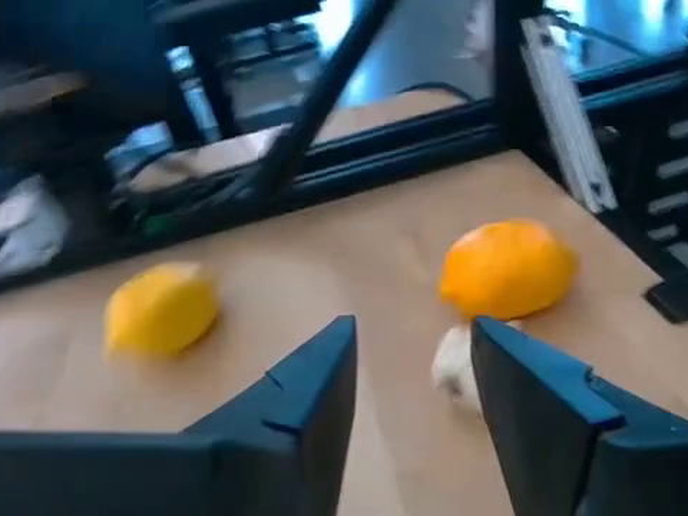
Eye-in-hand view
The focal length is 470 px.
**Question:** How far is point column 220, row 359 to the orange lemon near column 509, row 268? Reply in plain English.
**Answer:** Approximately 179 mm.

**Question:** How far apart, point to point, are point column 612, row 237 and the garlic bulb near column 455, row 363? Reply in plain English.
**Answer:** approx 163 mm

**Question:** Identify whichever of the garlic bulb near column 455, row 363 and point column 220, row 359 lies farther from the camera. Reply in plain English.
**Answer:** I'd go with point column 220, row 359.

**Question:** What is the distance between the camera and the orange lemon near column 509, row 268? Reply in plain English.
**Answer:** About 239 mm from the camera.

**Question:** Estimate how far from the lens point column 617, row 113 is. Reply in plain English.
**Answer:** 394 mm, roughly.

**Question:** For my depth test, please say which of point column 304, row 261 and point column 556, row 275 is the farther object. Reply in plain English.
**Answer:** Point column 304, row 261, by depth.

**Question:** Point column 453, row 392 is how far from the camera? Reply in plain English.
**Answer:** Its depth is about 215 mm.

